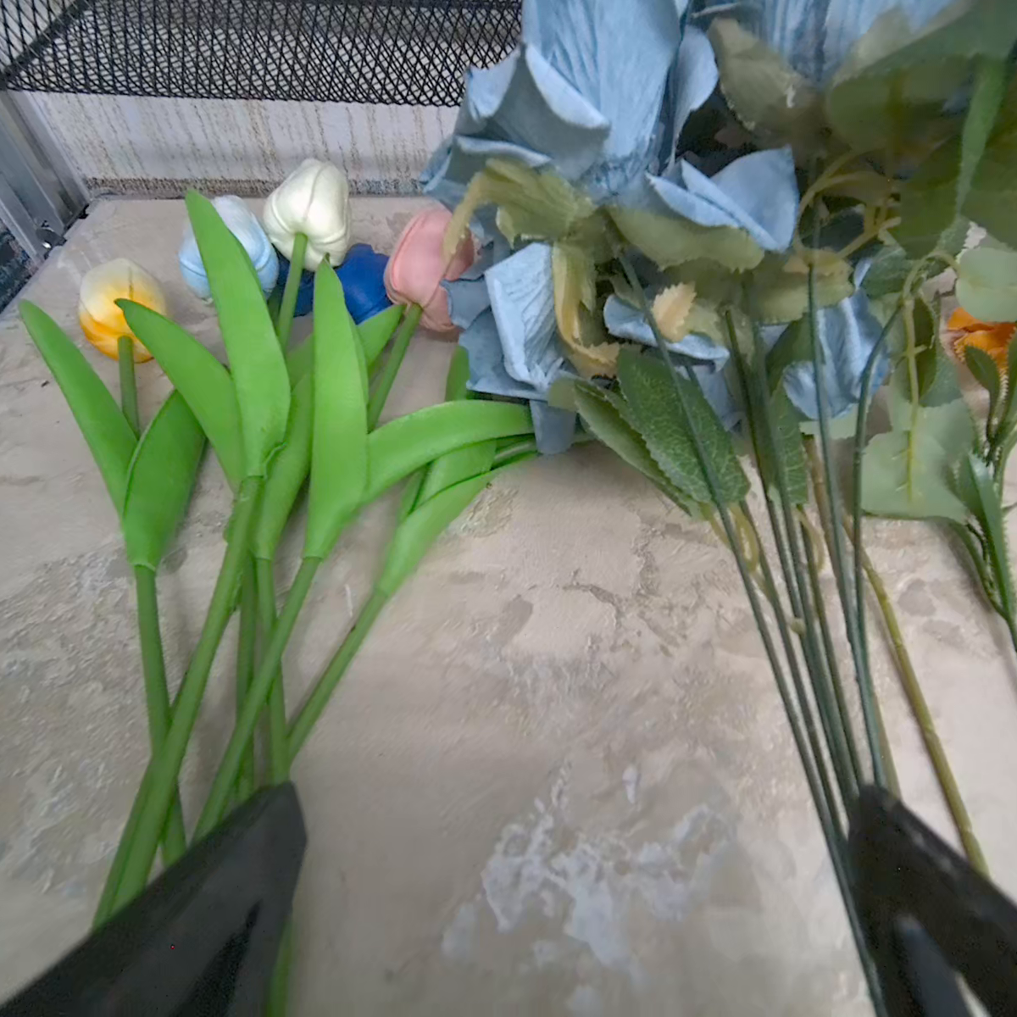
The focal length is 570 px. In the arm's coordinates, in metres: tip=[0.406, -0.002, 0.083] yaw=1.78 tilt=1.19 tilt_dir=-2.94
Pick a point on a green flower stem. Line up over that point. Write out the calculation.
Green flower stem: pixel (299, 241)
Spot straight below the gripper: (558, 892)
Gap right in the image ≈ -0.105 m
Gap up in the image ≈ 0.198 m
Image right, in the arm's axes = (cos(yaw), sin(yaw)) = (cos(1.78), sin(1.78)) = (-0.208, 0.978)
Image up, in the arm's axes = (-sin(yaw), cos(yaw)) = (-0.978, -0.208)
Move = gap right * image right + gap up * image up = -0.105 * (-0.208, 0.978) + 0.198 * (-0.978, -0.208) = (-0.172, -0.144) m
New position = tip + move = (0.406, -0.002) + (-0.172, -0.144) = (0.234, -0.146) m
Length of the move = sqrt((-0.172)^2 + (-0.144)^2) = 0.224 m
Already lined up (within 0.02 m)? 0.224 >= 0.02, so no
